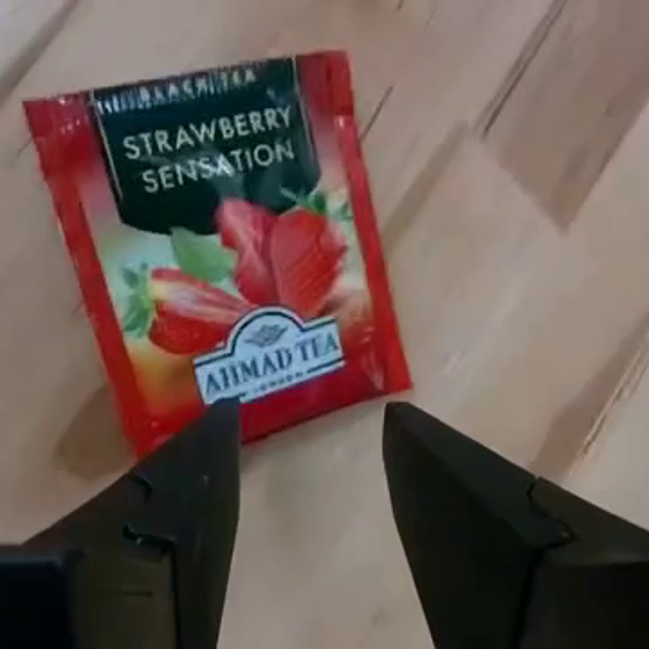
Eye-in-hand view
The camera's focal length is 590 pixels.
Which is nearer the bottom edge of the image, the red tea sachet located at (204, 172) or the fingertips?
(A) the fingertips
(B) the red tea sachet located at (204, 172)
(A)
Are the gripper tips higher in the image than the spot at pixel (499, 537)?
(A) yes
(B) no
(A)
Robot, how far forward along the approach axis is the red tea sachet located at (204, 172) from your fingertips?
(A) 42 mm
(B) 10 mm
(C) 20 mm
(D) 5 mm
(C)
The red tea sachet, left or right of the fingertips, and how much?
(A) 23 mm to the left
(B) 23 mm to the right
(A)
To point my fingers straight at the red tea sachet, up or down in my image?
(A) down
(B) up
(B)
